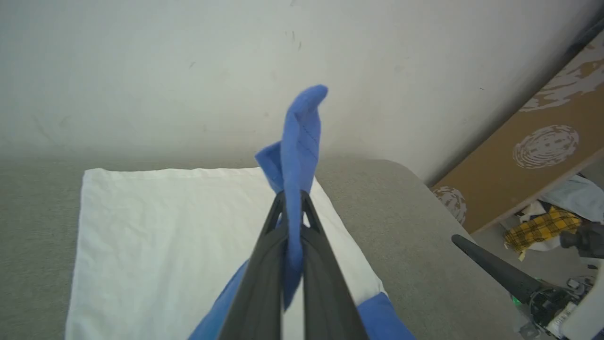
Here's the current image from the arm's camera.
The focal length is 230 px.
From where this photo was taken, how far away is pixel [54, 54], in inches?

12.2 in or so.

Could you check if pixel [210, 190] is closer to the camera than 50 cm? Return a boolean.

true

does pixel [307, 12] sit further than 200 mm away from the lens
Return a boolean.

true

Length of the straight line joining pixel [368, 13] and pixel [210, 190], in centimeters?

About 41.0 cm.

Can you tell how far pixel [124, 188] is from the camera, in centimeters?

It's about 29.3 cm away.

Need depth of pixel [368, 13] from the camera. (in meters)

Maybe 0.414 m.

